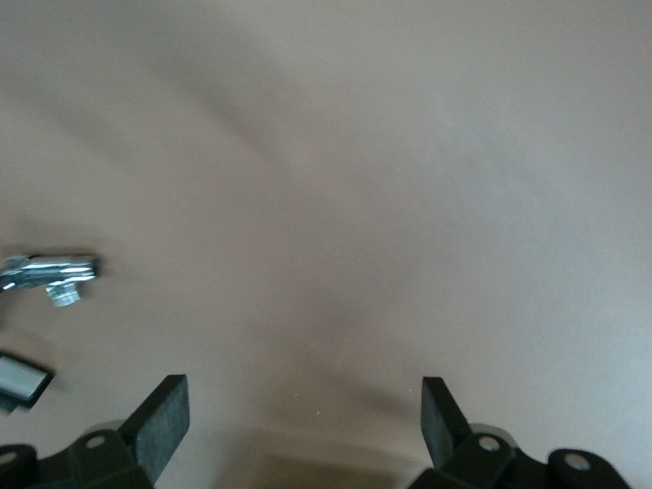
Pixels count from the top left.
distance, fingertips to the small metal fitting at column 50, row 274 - 22.8 centimetres
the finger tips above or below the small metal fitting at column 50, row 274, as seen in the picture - below
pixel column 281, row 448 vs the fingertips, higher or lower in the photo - lower
